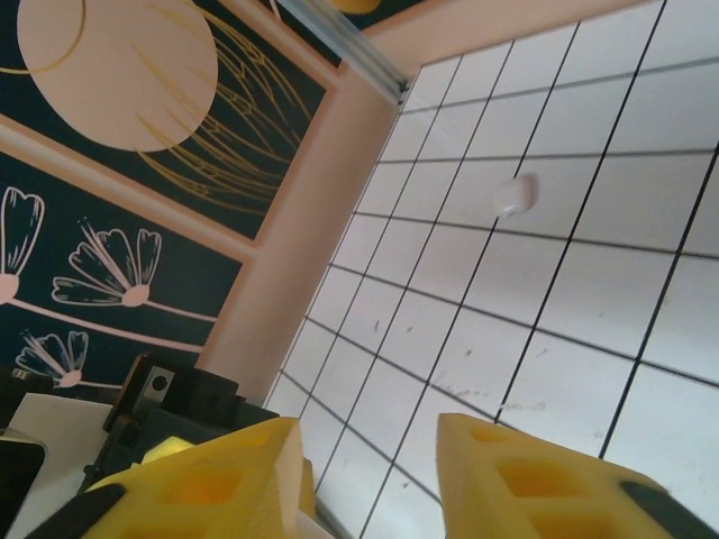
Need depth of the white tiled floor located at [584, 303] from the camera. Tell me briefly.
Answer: Depth: 42.2 cm.
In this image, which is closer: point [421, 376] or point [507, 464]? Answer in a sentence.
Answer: The closer one is point [507, 464].
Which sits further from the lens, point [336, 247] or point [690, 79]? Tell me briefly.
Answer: Looks like point [336, 247].
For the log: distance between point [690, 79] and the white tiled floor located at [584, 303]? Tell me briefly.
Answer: About 24.5 cm.
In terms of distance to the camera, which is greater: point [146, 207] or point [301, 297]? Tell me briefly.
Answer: Point [301, 297].
